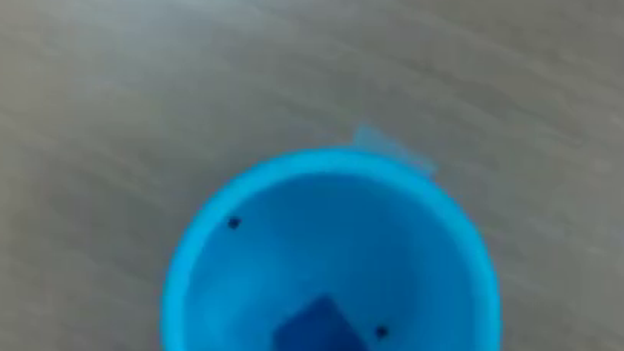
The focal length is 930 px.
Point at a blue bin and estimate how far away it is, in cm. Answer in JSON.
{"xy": [345, 224], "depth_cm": 34.1}
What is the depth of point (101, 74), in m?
0.348
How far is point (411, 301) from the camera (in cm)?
33.5
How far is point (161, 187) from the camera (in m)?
0.350
